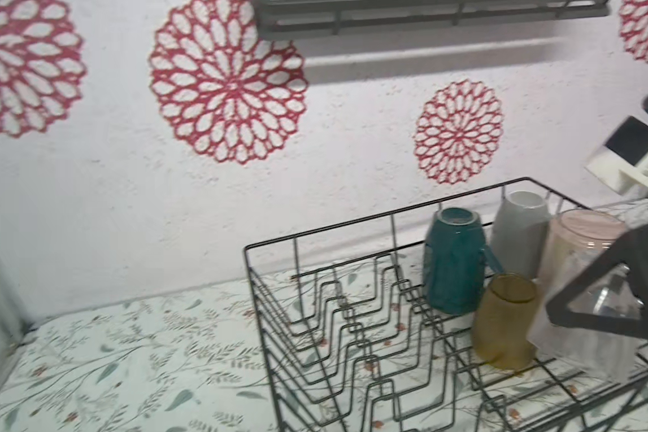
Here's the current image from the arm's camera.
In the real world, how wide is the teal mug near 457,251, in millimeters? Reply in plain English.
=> The real-world width of the teal mug near 457,251 is close to 89 millimeters.
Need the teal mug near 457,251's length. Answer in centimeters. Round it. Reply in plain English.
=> End to end, the teal mug near 457,251 spans about 13 centimeters.
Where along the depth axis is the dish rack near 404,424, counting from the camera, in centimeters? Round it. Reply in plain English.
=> The range from the camera to the dish rack near 404,424 is 39 centimeters.
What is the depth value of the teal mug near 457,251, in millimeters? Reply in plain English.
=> The distance between the lens and the teal mug near 457,251 is 448 millimeters.
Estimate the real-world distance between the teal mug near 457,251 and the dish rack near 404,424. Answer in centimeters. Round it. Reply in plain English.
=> The actual distance between the teal mug near 457,251 and the dish rack near 404,424 is close to 19 centimeters.
